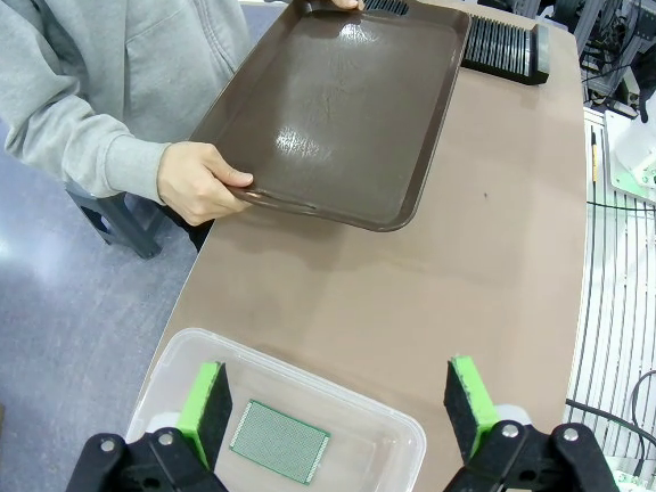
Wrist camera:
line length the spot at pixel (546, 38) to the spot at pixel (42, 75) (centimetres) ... 92.6
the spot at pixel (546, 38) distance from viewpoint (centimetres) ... 72.4
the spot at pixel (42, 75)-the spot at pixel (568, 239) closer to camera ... spot at pixel (42, 75)
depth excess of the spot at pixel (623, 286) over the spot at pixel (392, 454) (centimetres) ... 19.7
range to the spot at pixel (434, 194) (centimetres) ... 64.0
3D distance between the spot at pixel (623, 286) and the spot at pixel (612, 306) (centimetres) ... 5.7
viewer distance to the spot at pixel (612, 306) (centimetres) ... 66.8
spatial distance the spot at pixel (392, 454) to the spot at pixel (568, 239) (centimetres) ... 43.1
